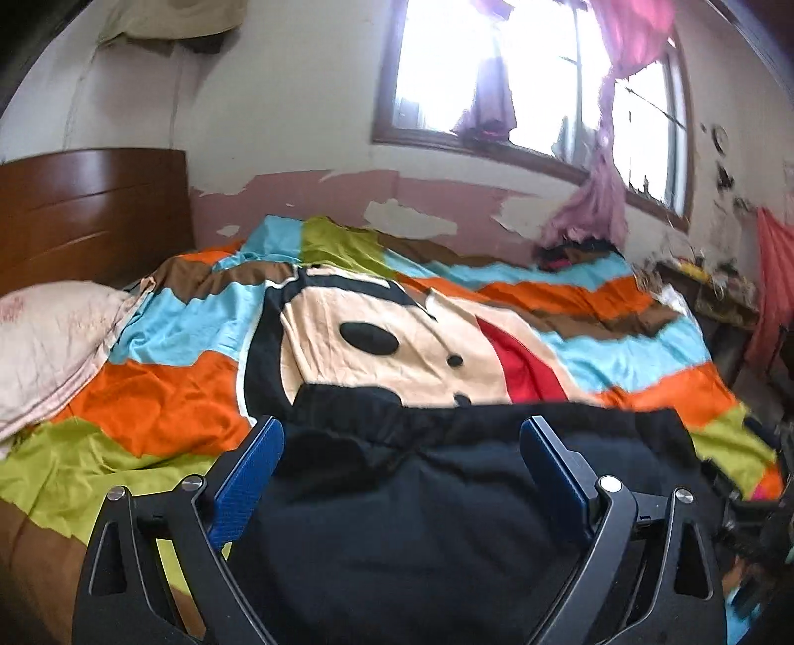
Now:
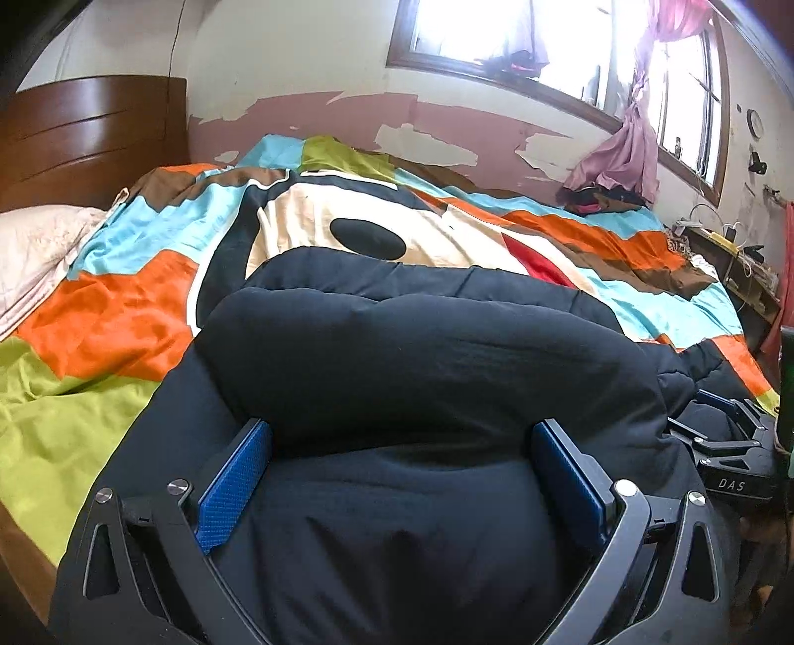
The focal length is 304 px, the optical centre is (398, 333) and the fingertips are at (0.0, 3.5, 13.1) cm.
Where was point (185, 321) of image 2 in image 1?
[238, 411]
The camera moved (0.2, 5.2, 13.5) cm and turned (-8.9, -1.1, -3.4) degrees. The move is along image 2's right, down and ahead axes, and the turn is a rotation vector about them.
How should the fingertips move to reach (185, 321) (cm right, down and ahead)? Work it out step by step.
Match in image 1: (238, 411)
Lens distortion: too large to triangulate
Depth ≈ 26.2 cm
Right of the camera ≈ -22.3 cm
Down from the camera ≈ -1.3 cm
Offset = (right, down, depth) - fingertips = (-22.3, -1.3, 26.2) - (0.0, 3.5, 13.1) = (-22.3, -4.8, 13.1) cm
If I closed now, would that point be between the fingertips? no
